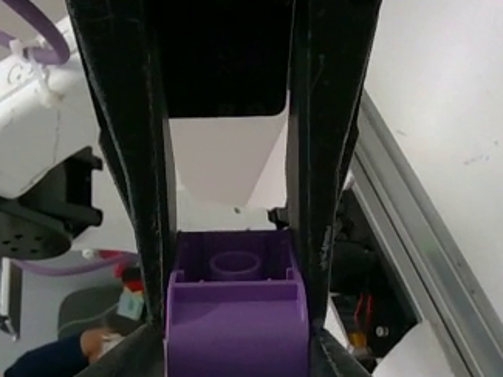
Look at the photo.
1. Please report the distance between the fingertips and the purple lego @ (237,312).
0.6 inches
